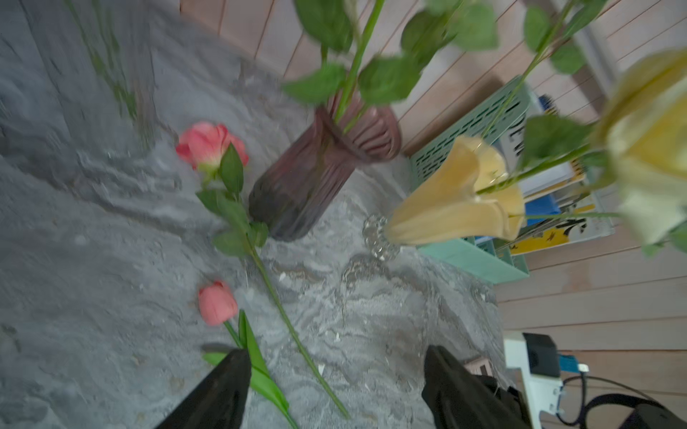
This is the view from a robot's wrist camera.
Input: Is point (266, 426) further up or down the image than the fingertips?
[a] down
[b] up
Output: a
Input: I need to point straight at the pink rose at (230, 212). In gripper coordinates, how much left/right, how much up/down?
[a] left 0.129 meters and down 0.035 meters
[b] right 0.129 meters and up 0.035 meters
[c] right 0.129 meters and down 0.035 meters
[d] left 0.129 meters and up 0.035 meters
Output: a
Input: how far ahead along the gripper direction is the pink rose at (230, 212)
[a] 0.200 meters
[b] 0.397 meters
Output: a
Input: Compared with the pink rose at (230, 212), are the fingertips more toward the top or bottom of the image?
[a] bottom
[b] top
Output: a
